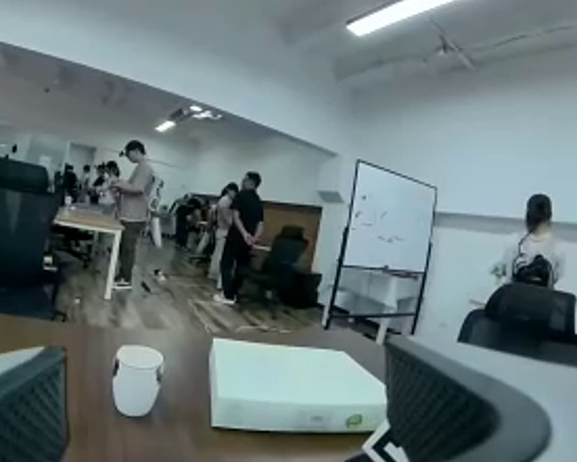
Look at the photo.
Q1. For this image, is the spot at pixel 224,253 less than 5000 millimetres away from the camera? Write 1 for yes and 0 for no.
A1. 1

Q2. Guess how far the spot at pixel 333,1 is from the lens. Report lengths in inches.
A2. Depth: 112 inches.

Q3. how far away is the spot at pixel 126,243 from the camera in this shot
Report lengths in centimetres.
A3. Roughly 304 centimetres from the viewpoint.

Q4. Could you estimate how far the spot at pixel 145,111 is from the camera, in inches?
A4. Estimated at 171 inches.

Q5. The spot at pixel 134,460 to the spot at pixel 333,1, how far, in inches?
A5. 147 inches

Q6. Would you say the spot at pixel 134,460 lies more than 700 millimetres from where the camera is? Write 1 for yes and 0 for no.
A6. 0

